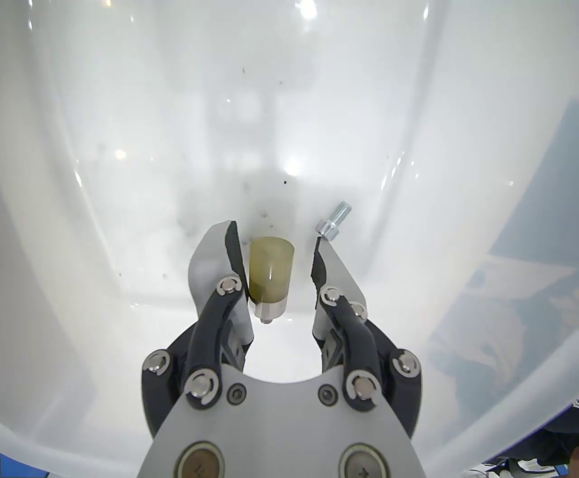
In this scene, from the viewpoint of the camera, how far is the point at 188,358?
0.224ft

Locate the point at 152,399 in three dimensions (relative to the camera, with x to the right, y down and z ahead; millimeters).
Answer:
(-38, 46, 61)

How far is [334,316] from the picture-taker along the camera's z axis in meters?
0.080

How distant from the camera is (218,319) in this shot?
3.05 inches

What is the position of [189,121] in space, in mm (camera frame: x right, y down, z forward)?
(-52, -70, 121)

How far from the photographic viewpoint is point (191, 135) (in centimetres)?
12.5

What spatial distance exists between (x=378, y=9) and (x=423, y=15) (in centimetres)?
2.2

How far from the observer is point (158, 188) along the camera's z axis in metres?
0.140

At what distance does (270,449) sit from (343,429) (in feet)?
0.065

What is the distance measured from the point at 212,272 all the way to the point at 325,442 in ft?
0.233

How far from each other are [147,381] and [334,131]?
0.461 feet

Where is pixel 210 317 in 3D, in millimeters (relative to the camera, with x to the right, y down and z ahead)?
(-25, 27, 77)

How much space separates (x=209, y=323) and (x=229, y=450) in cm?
3.6

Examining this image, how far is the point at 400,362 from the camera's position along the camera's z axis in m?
0.073

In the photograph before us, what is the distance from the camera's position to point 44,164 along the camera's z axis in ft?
0.402

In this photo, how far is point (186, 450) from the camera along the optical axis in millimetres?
51

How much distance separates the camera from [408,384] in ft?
0.221
